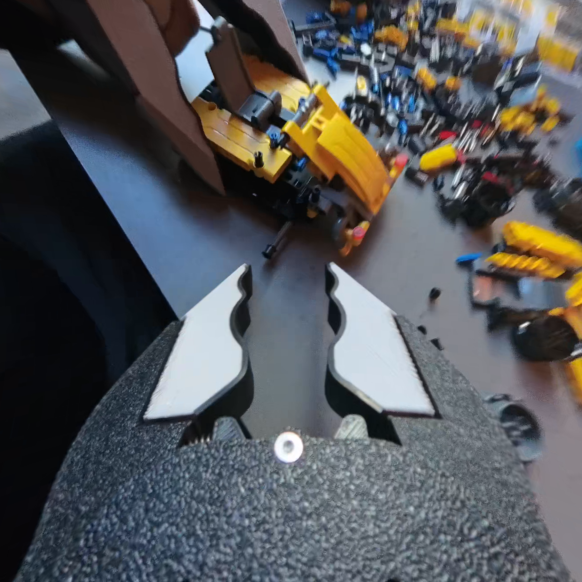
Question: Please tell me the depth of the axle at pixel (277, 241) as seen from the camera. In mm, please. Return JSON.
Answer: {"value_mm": 164}

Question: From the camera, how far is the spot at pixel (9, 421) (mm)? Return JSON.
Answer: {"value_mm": 166}

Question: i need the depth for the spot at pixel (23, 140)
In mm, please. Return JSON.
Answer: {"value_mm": 262}

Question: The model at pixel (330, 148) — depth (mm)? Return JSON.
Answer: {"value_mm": 139}

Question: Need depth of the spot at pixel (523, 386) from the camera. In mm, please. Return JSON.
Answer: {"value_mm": 165}

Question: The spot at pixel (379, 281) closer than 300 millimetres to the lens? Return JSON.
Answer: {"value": true}

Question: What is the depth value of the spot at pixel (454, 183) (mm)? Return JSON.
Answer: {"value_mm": 203}

